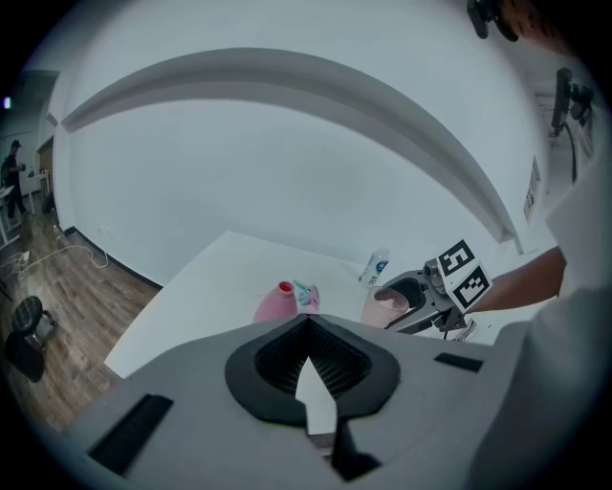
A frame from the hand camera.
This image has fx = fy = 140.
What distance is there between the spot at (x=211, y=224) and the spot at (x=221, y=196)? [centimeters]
16

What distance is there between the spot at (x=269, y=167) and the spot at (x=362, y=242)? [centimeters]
57

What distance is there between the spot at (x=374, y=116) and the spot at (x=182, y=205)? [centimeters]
103

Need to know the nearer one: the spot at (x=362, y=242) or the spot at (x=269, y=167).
spot at (x=269, y=167)

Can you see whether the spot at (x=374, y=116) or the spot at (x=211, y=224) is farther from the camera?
spot at (x=211, y=224)

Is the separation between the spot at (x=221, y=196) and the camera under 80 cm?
yes

